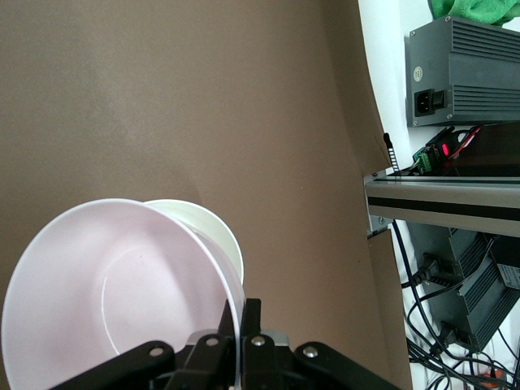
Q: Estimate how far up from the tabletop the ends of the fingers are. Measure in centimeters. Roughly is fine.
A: The tips are 13 centimeters up.
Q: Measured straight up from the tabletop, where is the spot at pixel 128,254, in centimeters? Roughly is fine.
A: It's 7 centimeters up.
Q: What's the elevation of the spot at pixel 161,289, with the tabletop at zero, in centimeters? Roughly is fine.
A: It's 8 centimeters up.
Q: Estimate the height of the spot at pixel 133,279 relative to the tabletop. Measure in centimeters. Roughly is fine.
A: It's 7 centimeters up.
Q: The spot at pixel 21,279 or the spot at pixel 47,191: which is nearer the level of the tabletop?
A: It's the spot at pixel 47,191.
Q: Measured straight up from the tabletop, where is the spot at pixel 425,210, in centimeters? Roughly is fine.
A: It's 8 centimeters up.
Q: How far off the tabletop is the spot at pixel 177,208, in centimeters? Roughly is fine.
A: Its height is 4 centimeters.
